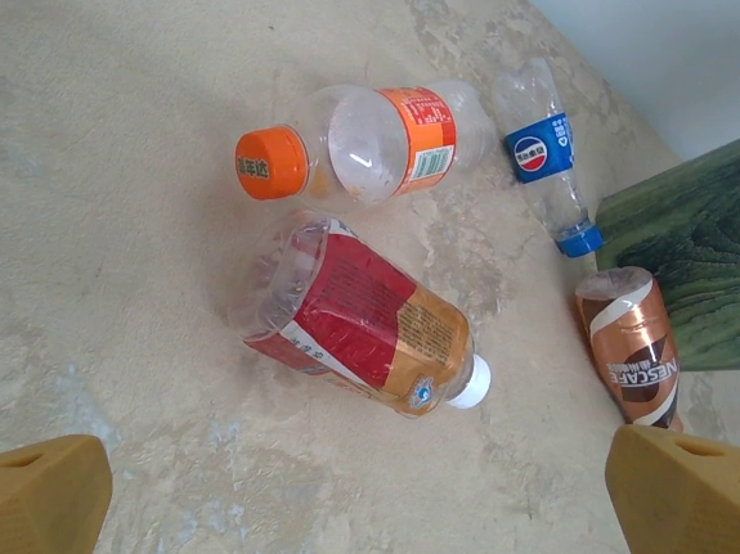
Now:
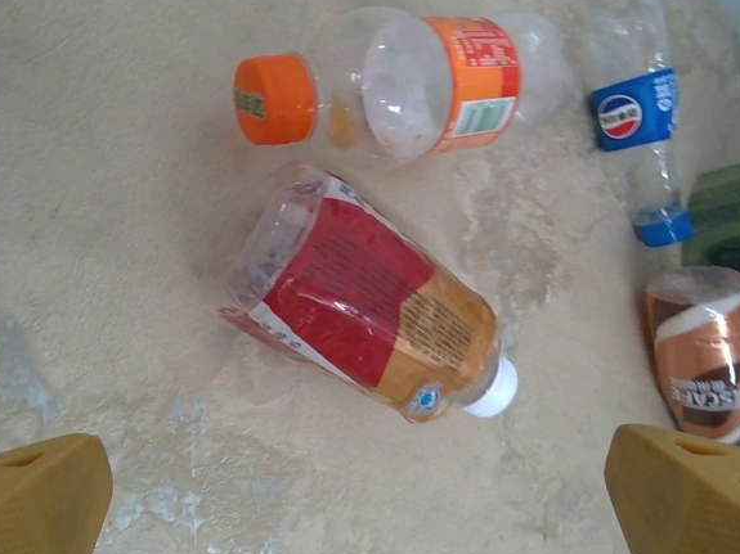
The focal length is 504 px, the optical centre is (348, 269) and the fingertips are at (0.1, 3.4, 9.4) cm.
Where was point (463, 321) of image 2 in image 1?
[444, 323]
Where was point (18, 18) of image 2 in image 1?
[54, 115]
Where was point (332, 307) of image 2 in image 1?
[346, 319]
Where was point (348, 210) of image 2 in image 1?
[348, 241]
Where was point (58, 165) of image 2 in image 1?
[97, 232]
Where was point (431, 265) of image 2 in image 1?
[413, 281]
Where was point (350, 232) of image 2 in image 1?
[352, 258]
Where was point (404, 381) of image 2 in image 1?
[405, 377]
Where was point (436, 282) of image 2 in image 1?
[419, 293]
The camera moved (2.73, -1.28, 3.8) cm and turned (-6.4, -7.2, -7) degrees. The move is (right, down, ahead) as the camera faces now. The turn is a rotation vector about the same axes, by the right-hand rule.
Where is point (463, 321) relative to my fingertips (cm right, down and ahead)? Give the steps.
Same point in image 1: (444, 323)
Lens distortion: small
Corrected for the turn = (444, 323) rotated by (6.4, 7.2, 7) degrees = (506, 283)
Disparity in x = 506 - 463 = 43 px
Pixels from centre = 506 - 348 = 158 px
Depth = (focal length × move right - pixels from centre × move ahead) / disparity = (504 × 2.73 - 158 × 3.8) / 43 = (1375.92 - 600.4) / 43 = 775.52 / 43 = 18.0 cm
Right of the camera = (x - centre x) × depth / focal length = (463 - 348) × 18.0 / 504 = 4.1 cm
Down from the camera = (y - centre y) × depth / focal length = (321 - 269) × 18.0 / 504 = 1.9 cm
From the fingertips = (right, down, depth) - fingertips = (4.1, 1.9, 18.0) - (0.1, 3.4, 9.4) = (4.0, -1.5, 8.6) cm
Between the fingers? no
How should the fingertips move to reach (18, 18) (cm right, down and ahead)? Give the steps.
Same point in image 1: (54, 115)
Lens distortion: small
Corrected for the turn = (54, 115) rotated by (6.4, 7.2, 7) degrees = (146, 32)
Disparity in x = 146 - 18 = 128 px
Pixels from centre = 146 - 348 = -202 px
Depth = (focal length × move right - pixels from centre × move ahead) / disparity = (504 × 2.73 - (-202) × 3.8) / 128 = (1375.92 - (-767.6)) / 128 = 2143.52 / 128 = 16.7 cm
Right of the camera ≈ -11.1 cm
Down from the camera ≈ -8.4 cm
From the fingertips = (right, down, depth) - fingertips = (-11.1, -8.4, 16.7) - (0.1, 3.4, 9.4) = (-11.2, -11.8, 7.3) cm
Between the fingers? no
